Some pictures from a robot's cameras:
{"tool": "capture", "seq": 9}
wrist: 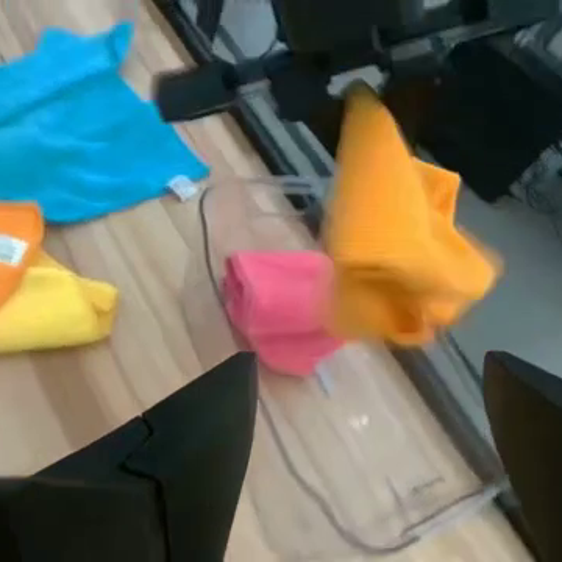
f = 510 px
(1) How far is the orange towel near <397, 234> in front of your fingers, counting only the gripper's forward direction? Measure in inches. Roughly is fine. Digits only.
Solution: 4
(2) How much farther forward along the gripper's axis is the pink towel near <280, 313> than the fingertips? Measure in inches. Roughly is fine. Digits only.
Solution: 10
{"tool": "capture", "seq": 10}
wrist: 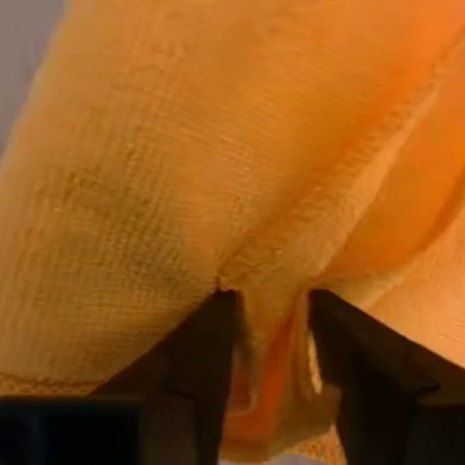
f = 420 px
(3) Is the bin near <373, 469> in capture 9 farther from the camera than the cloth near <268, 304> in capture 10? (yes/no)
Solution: Yes.
